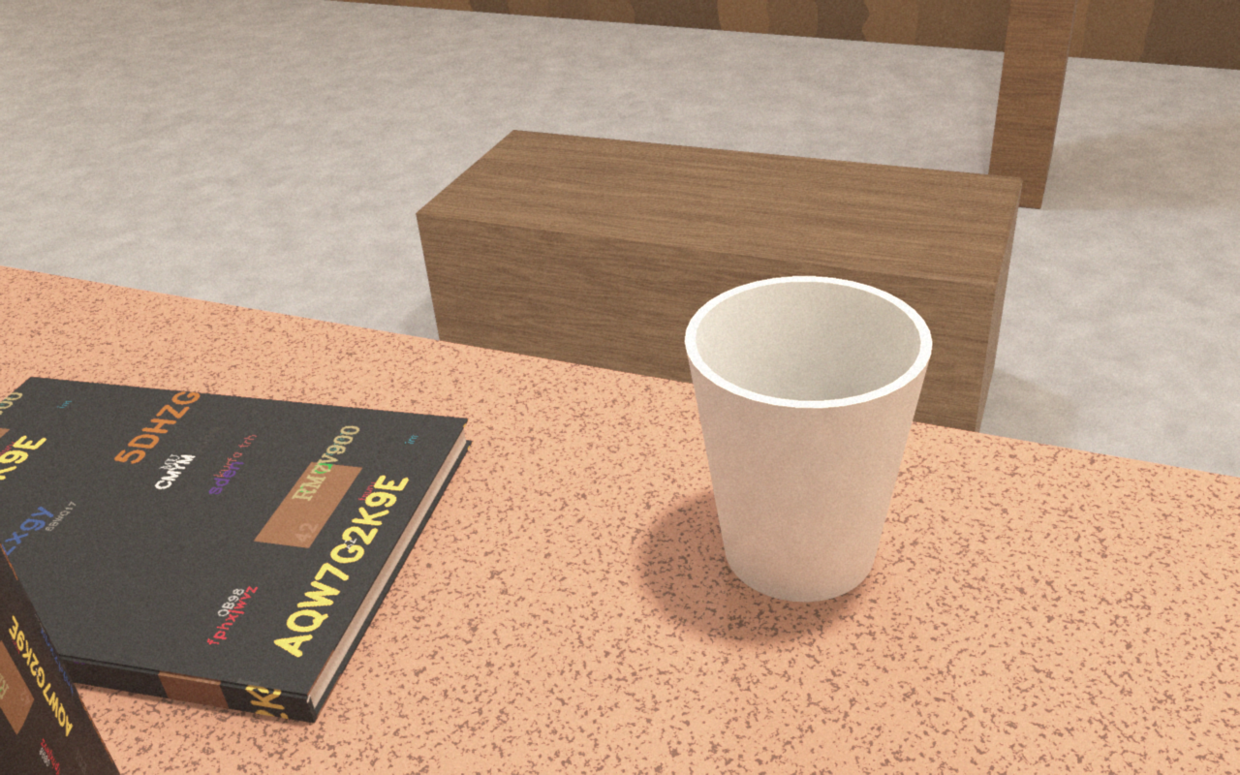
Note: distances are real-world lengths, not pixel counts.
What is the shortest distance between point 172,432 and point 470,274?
1201mm

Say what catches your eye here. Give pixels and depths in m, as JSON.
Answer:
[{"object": "cup", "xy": [805, 455], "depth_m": 0.312}]

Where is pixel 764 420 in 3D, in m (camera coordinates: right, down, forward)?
(0.040, 0.009, 0.307)

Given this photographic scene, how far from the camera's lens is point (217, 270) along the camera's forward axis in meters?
2.183

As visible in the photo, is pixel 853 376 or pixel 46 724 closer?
pixel 46 724

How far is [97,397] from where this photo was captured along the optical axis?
460 mm

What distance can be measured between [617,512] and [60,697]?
0.215m

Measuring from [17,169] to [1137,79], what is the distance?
8.908ft

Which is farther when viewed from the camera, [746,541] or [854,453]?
[746,541]

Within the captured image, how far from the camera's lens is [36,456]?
429 millimetres

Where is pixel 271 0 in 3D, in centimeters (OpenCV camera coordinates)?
(-118.9, -132.1, 379.6)

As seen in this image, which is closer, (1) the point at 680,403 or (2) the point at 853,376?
(2) the point at 853,376

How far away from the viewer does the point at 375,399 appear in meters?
0.467

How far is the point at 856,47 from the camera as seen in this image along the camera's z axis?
9.865 ft

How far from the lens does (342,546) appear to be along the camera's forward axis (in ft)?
1.230

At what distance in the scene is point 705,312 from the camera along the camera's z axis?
0.343 meters

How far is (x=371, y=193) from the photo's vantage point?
2437 mm

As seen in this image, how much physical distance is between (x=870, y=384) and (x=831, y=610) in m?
0.073
